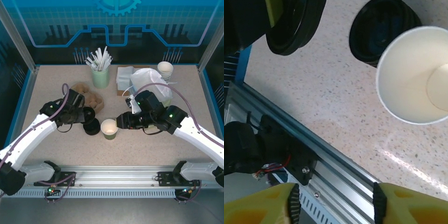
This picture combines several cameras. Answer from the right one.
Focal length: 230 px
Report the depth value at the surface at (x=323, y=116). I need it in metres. 0.438 metres
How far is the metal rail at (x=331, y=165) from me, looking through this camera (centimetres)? 42.4 centimetres
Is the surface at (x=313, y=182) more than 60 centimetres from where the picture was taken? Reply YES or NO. NO
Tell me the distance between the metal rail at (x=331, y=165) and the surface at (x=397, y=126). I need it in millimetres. 148 millimetres
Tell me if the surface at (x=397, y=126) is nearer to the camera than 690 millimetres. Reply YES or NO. YES
